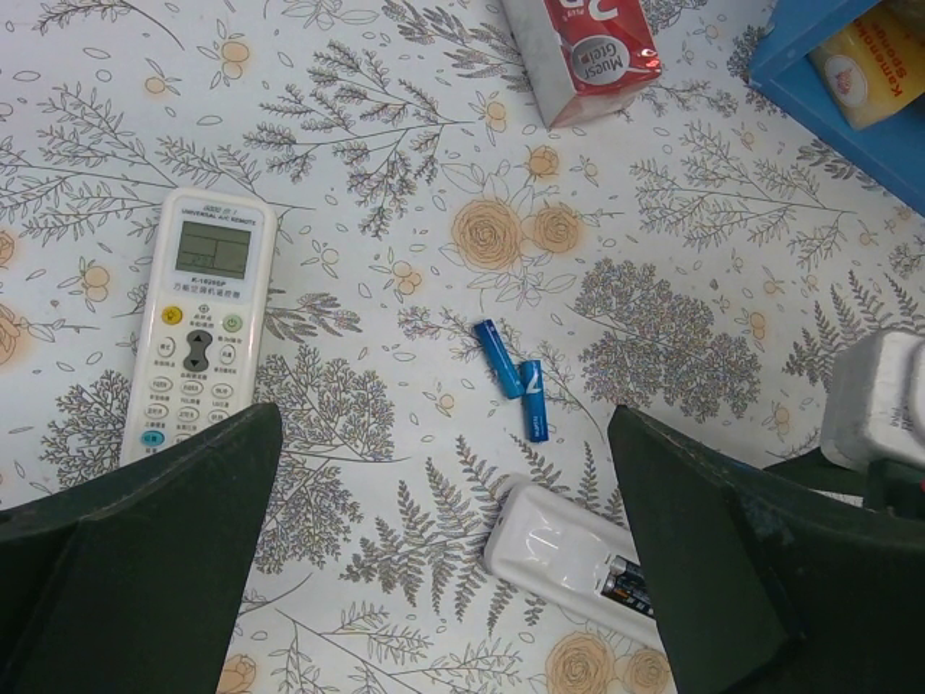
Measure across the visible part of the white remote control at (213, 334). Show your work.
Actual span ≈ 4.8 cm
Edge pixels: (143, 323), (259, 342)
Apparent span = sqrt((259 - 143)^2 + (342 - 323)^2) = 118 px
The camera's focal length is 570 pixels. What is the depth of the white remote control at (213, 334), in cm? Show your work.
Depth = focal length * actual span / apparent span = 570 * 4.8 / 118 = 23.2 cm
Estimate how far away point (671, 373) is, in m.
0.327
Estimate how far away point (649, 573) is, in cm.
12.2
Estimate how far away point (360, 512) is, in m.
0.277
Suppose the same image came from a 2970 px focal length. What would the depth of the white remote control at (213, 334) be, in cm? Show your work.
Depth = focal length * actual span / apparent span = 2970 * 4.8 / 118 = 120.8 cm
